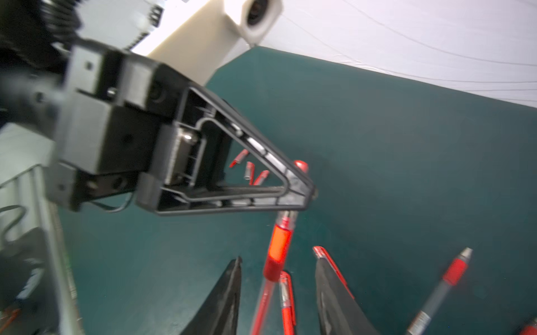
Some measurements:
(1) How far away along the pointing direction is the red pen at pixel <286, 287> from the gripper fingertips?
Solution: approx. 8.3 cm
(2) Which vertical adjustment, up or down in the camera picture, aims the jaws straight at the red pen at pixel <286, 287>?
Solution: down
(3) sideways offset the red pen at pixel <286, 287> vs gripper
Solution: right 1.4 cm
